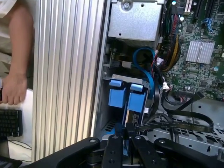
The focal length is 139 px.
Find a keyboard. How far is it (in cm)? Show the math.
Position in the image: (10, 123)
Endpoints: (11, 109), (11, 135)
Apparent size = 135 - 109 = 26 px
Actual size: about 11.9 cm
Distance from the camera = focal length * actual size / apparent size = 139 * 11.9 / 26 = 63.6 cm
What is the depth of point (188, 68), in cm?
29.1
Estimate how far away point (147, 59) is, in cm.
25.6
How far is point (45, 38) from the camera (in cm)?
40.9
